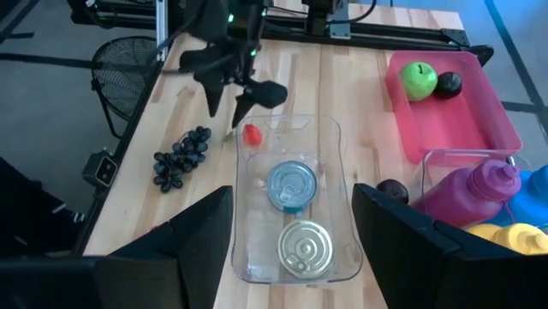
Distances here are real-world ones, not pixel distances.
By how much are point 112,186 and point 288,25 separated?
0.565m

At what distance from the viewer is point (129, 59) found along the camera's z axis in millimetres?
1164

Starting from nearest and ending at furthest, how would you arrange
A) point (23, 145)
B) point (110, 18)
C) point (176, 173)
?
1. point (176, 173)
2. point (110, 18)
3. point (23, 145)

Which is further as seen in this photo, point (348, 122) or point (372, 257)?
point (348, 122)

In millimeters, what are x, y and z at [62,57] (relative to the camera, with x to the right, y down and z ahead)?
(-1424, -640, 1856)

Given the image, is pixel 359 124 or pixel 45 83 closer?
pixel 359 124

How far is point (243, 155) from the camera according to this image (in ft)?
1.781

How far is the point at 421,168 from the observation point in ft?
1.764

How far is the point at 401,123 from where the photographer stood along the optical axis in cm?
57.0

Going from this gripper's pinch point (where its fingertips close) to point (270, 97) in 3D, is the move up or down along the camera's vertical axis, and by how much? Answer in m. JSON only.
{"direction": "up", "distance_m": 0.101}

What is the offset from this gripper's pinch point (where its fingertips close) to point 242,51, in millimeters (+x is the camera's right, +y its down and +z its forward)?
(-55, -166, 298)

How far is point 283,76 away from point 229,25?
306 millimetres

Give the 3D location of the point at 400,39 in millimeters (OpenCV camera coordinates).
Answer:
(325, -289, 706)

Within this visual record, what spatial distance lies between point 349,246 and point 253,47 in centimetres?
35.4

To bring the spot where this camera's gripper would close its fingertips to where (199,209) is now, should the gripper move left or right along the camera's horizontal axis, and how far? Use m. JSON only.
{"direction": "left", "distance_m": 0.032}

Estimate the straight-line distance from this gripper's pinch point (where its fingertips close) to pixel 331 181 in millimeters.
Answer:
424

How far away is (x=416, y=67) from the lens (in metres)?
0.568

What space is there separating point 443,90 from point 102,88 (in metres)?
1.371

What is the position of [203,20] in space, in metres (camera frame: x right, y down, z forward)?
(-0.084, -0.161, 0.335)

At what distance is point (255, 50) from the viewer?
43.0cm

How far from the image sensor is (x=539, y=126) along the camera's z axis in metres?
1.644

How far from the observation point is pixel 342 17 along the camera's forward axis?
0.719m

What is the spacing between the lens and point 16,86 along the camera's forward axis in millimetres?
1721

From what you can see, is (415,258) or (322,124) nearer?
(415,258)

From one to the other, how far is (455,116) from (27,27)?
271.1 centimetres

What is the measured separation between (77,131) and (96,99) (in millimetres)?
235

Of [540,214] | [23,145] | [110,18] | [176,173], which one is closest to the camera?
[540,214]
